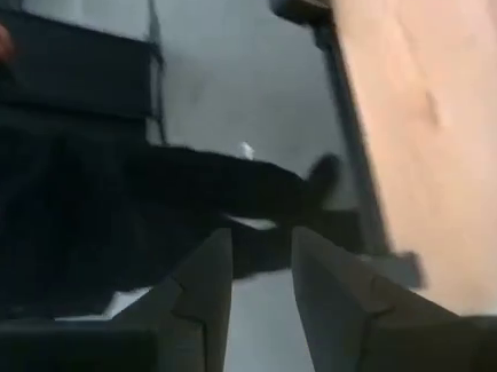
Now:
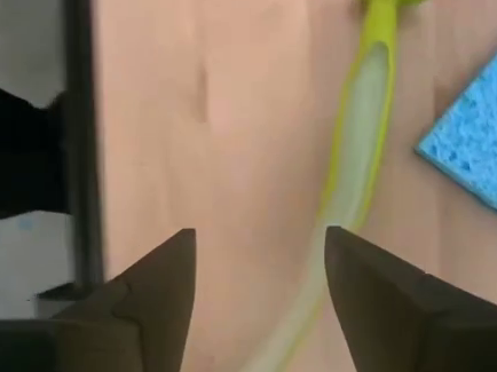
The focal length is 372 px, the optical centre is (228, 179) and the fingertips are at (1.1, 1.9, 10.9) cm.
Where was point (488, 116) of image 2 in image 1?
out of view
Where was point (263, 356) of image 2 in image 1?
out of view
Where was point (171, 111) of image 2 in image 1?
[413, 128]
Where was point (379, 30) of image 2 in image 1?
out of view
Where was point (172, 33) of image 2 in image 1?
[402, 82]
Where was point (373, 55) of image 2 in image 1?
out of view
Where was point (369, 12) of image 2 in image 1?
out of view
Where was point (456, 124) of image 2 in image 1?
out of view
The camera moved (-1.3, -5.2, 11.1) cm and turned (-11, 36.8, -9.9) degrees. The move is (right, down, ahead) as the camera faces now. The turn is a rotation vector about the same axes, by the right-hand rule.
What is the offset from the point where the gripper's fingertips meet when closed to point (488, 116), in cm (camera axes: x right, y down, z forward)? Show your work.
Match in image 1: out of view, so can't triangulate
Depth ≈ 12.4 cm
Right of the camera = (x - centre x) * depth / focal length = (488 - 228) * 12.4 / 372 = 8.7 cm
Down from the camera = (y - centre y) * depth / focal length = (116 - 179) * 12.4 / 372 = -2.1 cm
Offset = (right, down, depth) - fingertips = (8.7, -2.1, 12.4) - (1.1, 1.9, 10.9) = (7.6, -4.0, 1.5) cm
Is that point where the fingertips would close? no
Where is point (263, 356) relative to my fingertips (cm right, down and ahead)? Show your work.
Match in image 1: out of view, so can't triangulate
Depth ≈ 15.3 cm
Right of the camera = (x - centre x) * depth / focal length = (263 - 228) * 15.3 / 372 = 1.4 cm
Down from the camera = (y - centre y) * depth / focal length = (356 - 179) * 15.3 / 372 = 7.3 cm
Offset = (right, down, depth) - fingertips = (1.4, 7.3, 15.3) - (1.1, 1.9, 10.9) = (0.3, 5.4, 4.4) cm
Is that point where the fingertips would close? no
